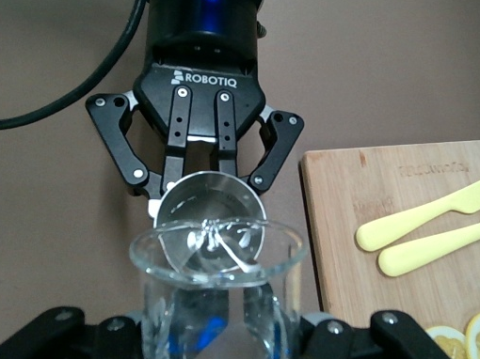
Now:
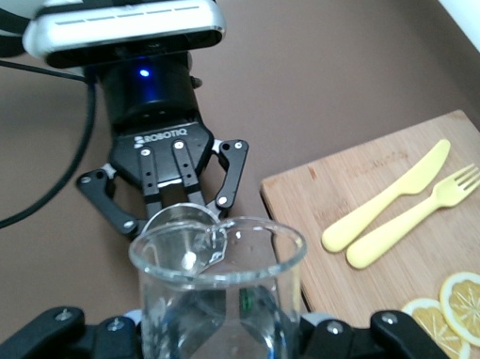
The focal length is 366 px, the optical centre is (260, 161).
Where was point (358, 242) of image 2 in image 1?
[393, 248]
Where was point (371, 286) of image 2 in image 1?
[395, 298]
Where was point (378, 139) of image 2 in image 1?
[441, 143]
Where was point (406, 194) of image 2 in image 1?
[457, 210]
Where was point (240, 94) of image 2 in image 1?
[302, 51]
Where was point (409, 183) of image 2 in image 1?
[463, 200]
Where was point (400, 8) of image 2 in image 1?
out of view
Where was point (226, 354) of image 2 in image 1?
moved
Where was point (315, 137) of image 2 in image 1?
[372, 122]
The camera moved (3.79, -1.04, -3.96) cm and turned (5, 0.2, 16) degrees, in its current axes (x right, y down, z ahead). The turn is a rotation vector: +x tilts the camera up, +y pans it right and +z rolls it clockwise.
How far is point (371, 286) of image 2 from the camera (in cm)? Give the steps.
In image 1: (395, 298)
Lens distortion: small
Corrected for the turn = (395, 298) rotated by (-5, -0.2, -16) degrees = (436, 291)
Parallax in x = 436 - 371 = 65 px
Pixels from centre = 436 - 260 = 176 px
Depth = (focal length * move right - pixels from centre * move ahead) / parallax = (366 * 3.79 - 176 * (-3.96)) / 65 = (1387.14 - (-696.96)) / 65 = 2084.1 / 65 = 32.1 cm
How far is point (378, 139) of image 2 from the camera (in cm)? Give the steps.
In image 1: (441, 143)
Lens distortion: small
Corrected for the turn = (441, 143) rotated by (-5, -0.2, -16) degrees = (431, 126)
Parallax in x = 431 - 378 = 53 px
Pixels from centre = 431 - 260 = 171 px
Depth = (focal length * move right - pixels from centre * move ahead) / parallax = (366 * 3.79 - 171 * (-3.96)) / 53 = (1387.14 - (-677.16)) / 53 = 2064.3 / 53 = 38.9 cm
